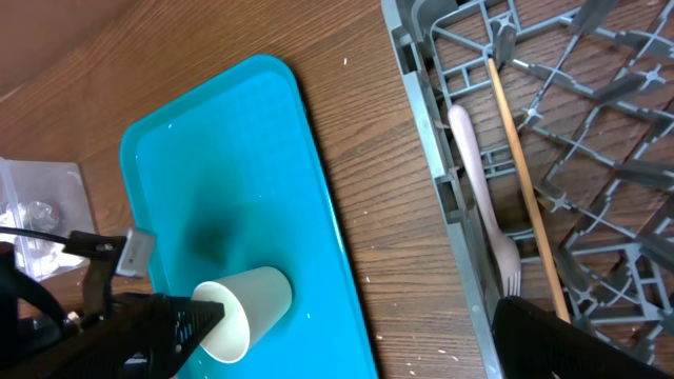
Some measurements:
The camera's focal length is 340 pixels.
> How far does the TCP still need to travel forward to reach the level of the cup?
179 millimeters
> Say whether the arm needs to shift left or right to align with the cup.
left
